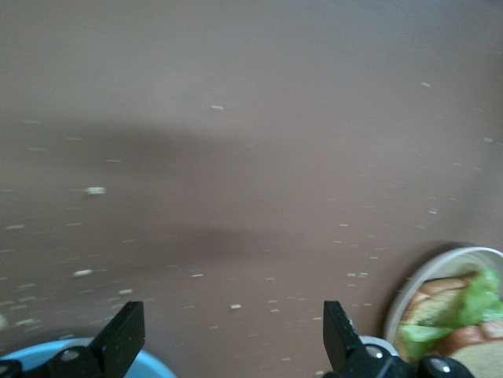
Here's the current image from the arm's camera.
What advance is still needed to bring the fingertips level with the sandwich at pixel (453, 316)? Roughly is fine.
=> 7 in
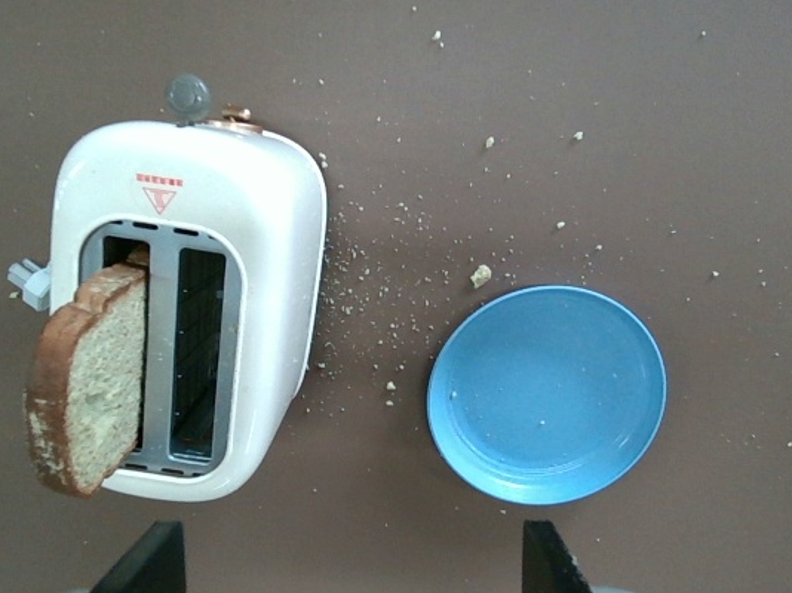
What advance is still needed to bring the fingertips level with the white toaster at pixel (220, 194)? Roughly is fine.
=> 5 in
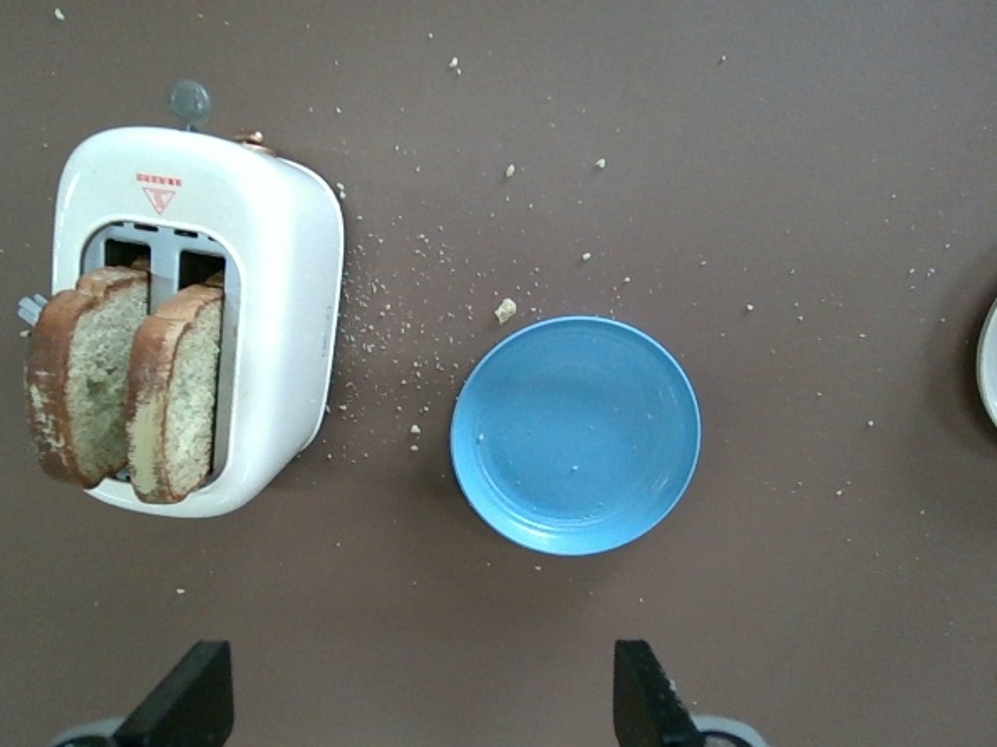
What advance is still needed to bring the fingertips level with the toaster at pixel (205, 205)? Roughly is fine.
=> 8 in
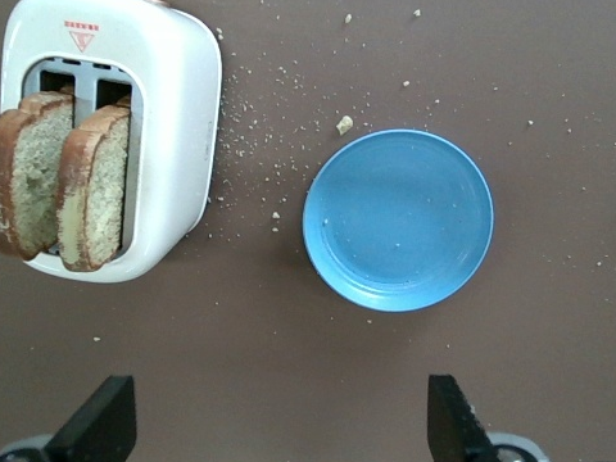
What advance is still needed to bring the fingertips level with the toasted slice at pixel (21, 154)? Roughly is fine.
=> 6 in
